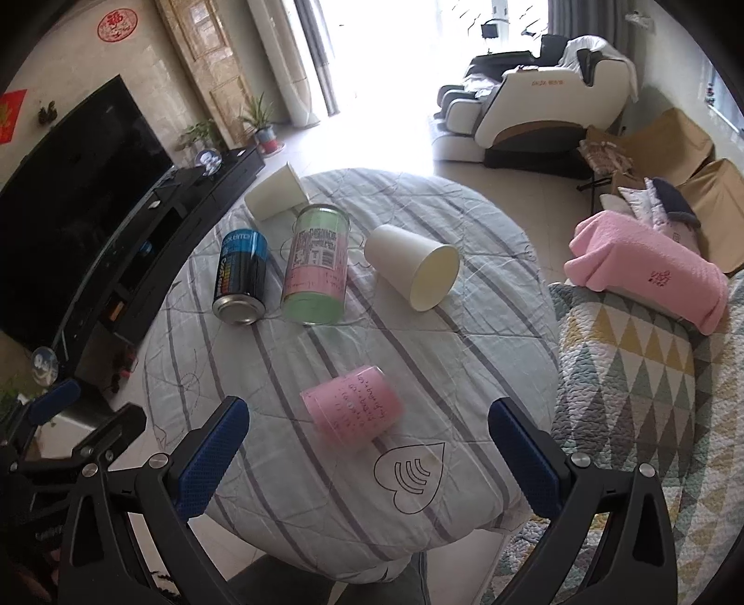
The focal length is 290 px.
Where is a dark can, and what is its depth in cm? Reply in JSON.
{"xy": [241, 270], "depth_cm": 30.7}
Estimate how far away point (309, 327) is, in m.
0.318
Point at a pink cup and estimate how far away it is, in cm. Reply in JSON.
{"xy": [357, 406], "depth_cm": 21.4}
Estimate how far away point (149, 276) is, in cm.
126.6
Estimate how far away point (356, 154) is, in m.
1.765
